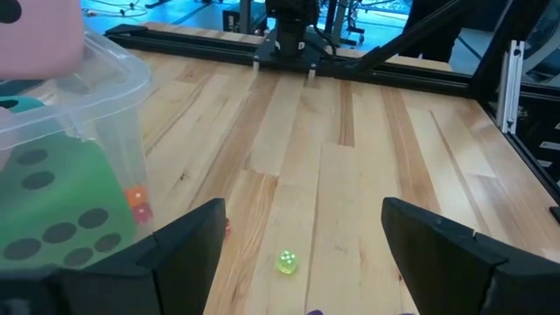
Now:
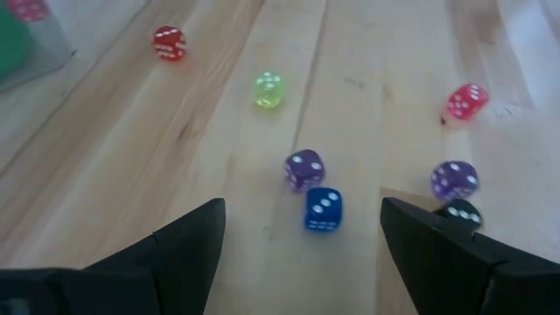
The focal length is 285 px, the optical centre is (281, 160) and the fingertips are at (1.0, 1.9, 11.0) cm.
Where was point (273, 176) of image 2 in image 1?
out of view
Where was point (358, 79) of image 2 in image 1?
[343, 246]
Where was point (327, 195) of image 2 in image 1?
out of view
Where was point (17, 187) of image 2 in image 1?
out of view
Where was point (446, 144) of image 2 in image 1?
[403, 298]
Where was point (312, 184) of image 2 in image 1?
out of view
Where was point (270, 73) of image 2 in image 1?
[288, 252]
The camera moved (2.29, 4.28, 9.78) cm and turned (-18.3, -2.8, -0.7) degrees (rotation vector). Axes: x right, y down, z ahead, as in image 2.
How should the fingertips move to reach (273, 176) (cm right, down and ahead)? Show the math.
In image 1: out of view, so can't triangulate
Depth ~ 12.9 cm
Right of the camera = (x - centre x) * depth / focal length = (273 - 281) * 12.9 / 285 = -0.4 cm
Down from the camera = (y - centre y) * depth / focal length = (176 - 160) * 12.9 / 285 = 0.7 cm
Offset = (right, down, depth) - fingertips = (-0.4, 0.7, 12.9) - (1.0, 1.9, 11.0) = (-1.4, -1.2, 1.9) cm
Between the fingers? no
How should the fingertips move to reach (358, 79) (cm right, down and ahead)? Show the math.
In image 1: (343, 246)
Lens distortion: small
Without the rotation = (343, 246) rotated by (18.3, 2.8, 0.7) degrees = (354, 154)
Parallax in y = 154 - 79 = 75 px
Pixels from centre = 154 - 160 = -6 px
Depth = (focal length * move down - pixels from centre * move ahead) / parallax = (285 * 4.28 - (-6) * 9.78) / 75 = (1219.8 - (-58.68)) / 75 = 1278.48 / 75 = 17.0 cm
Right of the camera = (x - centre x) * depth / focal length = (358 - 281) * 17.0 / 285 = 4.6 cm
Down from the camera = (y - centre y) * depth / focal length = (79 - 160) * 17.0 / 285 = -4.8 cm
Offset = (right, down, depth) - fingertips = (4.6, -4.8, 17.0) - (1.0, 1.9, 11.0) = (3.6, -6.7, 6.0) cm
Between the fingers? no
